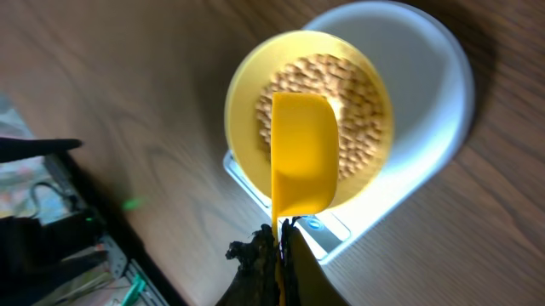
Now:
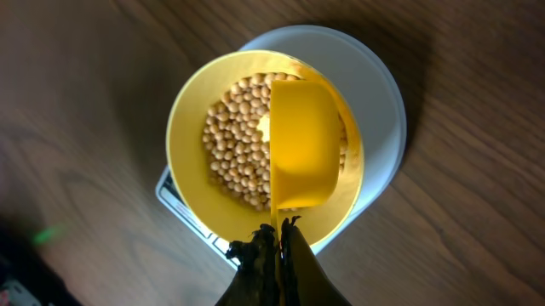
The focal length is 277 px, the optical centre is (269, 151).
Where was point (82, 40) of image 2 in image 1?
[170, 32]
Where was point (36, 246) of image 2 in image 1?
[124, 211]
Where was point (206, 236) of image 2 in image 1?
[266, 206]
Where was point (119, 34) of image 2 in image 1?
[200, 25]
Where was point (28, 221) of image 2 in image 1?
[120, 189]
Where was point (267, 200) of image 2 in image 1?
hidden
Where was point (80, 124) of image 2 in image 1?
[165, 105]
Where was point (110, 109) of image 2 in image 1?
[189, 91]
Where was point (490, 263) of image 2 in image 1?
out of view
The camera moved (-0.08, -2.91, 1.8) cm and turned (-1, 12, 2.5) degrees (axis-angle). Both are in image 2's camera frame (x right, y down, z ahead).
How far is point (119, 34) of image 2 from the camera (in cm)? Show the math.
Match in image 1: (200, 25)
Lens distortion: small
Corrected for the turn = (200, 25) rotated by (1, -12, -2.5) degrees = (127, 13)
Shift in y = 13 - 34 = -21 px
Pixels from centre = 13 - 151 = -138 px
Depth = (focal length × move down - pixels from centre × move ahead) / shift = (277 × (-2.91) - (-138) × 1.8) / (-21) = (-806.07 - (-248.4)) / (-21) = -557.67 / (-21) = 26.6 cm
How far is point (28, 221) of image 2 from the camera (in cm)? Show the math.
Match in image 1: (120, 189)
Lens distortion: small
Corrected for the turn = (120, 189) rotated by (1, -12, -2.5) degrees = (37, 198)
Shift in y = 198 - 221 = -23 px
Pixels from centre = 198 - 151 = 47 px
Depth = (focal length × move down - pixels from centre × move ahead) / shift = (277 × (-2.91) - 47 × 1.8) / (-23) = (-806.07 - 84.6) / (-23) = -890.67 / (-23) = 38.7 cm
